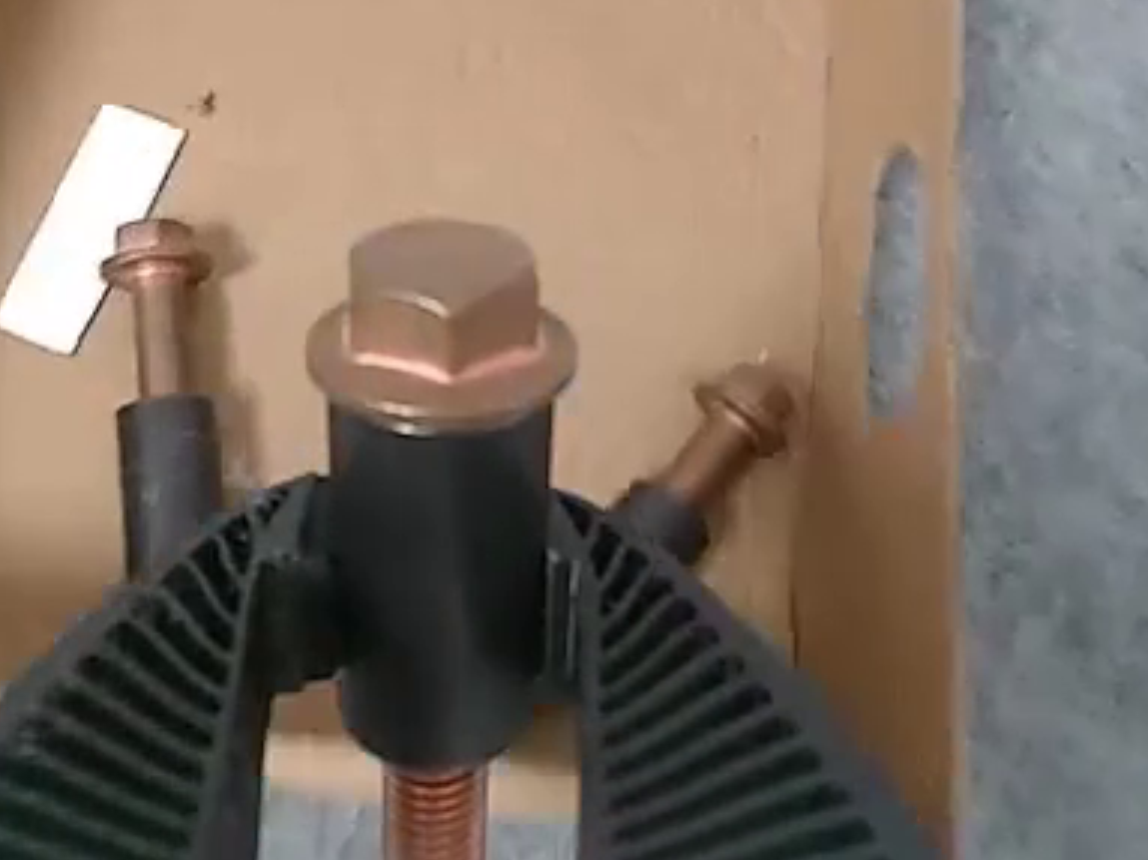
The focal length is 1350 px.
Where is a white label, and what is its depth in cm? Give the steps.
Location: (91, 268)
Edges: (31, 342), (145, 115)
Apparent size = √((145 - 31)² + (342 - 115)²) = 254 px
Physical size ≈ 5.2 cm
Distance = focal length · physical size / apparent size = 1350 · 5.2 / 254 = 27.6 cm
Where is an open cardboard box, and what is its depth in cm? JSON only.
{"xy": [882, 268], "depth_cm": 27.9}
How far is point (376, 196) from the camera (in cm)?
27.4
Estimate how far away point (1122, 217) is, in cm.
28.5
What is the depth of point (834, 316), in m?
0.263
